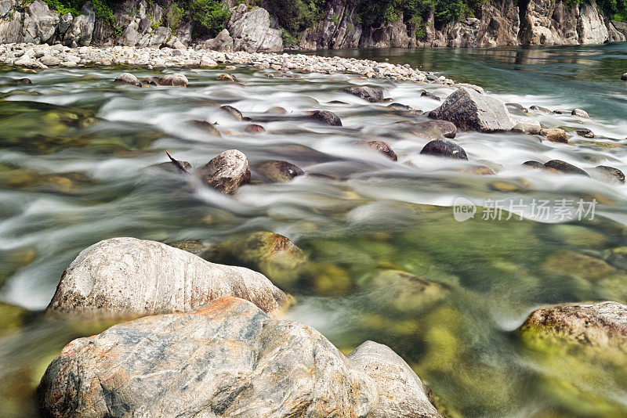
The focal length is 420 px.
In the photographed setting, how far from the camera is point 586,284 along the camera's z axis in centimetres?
323

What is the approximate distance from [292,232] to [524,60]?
3039cm

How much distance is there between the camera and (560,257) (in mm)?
3627

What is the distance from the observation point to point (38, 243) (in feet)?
11.9

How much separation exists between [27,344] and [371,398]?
5.97 feet

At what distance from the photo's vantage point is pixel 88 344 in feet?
5.48

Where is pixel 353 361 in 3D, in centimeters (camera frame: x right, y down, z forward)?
(20, 76, 209)

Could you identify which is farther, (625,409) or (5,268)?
(5,268)

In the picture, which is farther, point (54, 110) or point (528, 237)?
point (54, 110)

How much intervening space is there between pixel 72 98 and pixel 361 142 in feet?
24.4

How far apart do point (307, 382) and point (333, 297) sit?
4.93 feet

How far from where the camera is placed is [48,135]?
6910 mm

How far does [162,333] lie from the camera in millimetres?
1711

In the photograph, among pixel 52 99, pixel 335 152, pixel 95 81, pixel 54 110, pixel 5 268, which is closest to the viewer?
pixel 5 268

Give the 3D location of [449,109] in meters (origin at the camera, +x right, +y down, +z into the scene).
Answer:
(2.99, -2.18, 9.27)

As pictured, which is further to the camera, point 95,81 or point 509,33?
point 509,33

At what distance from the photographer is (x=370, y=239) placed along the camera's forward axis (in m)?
3.91

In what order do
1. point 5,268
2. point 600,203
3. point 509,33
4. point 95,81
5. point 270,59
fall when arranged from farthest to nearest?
point 509,33
point 270,59
point 95,81
point 600,203
point 5,268

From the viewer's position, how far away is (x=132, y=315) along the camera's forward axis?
7.53ft

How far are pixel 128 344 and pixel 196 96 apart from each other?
10.5 m

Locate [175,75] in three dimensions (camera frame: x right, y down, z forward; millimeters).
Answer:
(-4265, -4120, 12984)

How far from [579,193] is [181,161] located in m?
5.29

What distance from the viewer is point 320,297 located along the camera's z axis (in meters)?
2.99
